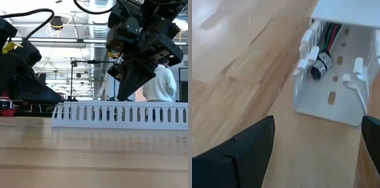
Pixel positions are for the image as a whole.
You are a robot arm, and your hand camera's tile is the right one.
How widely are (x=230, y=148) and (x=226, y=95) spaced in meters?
0.089

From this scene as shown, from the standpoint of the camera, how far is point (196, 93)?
0.506 feet

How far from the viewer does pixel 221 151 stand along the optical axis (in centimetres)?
6.5

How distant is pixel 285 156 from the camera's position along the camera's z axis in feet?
0.365

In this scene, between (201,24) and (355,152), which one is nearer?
(355,152)

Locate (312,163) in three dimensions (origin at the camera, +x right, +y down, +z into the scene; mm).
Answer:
(17, 45, 106)

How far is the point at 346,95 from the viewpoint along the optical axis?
0.432 ft

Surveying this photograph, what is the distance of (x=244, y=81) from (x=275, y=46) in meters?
0.055

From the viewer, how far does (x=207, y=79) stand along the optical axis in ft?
0.536

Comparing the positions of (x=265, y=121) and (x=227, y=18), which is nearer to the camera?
(x=265, y=121)

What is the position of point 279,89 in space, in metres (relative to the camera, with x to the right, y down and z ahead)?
(-0.005, -0.003, 0.147)

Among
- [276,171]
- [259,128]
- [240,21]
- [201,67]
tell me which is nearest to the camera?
[259,128]

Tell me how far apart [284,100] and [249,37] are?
101 mm

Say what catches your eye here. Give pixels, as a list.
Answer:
- slotted white cable duct [343, 62]
- cables [327, 38]

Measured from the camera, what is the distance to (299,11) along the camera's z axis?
229mm

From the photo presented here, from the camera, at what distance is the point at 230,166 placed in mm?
57

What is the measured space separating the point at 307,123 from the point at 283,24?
0.458ft

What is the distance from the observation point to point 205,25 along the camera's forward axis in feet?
0.735
